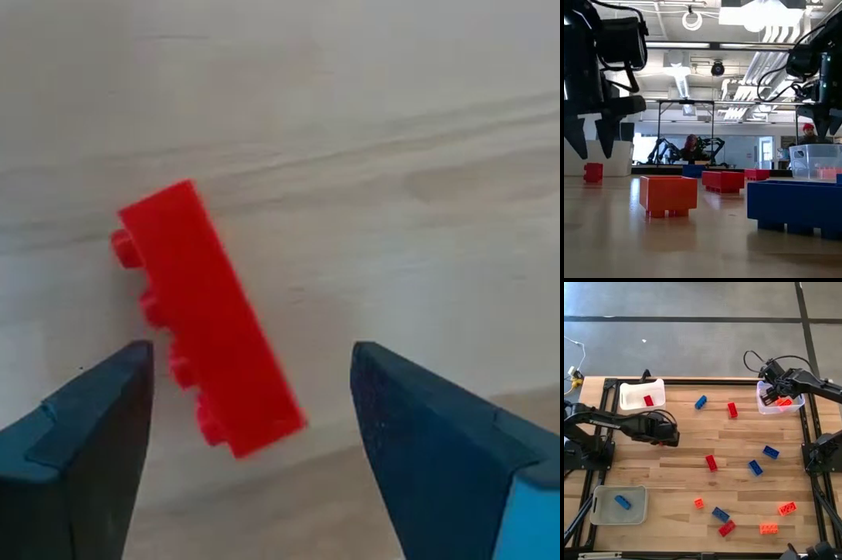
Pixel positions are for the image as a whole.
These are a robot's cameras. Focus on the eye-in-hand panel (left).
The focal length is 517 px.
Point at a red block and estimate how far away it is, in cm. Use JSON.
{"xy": [209, 319], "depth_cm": 12.5}
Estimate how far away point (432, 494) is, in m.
0.076
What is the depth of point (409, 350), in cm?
15.7
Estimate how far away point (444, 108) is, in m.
0.154
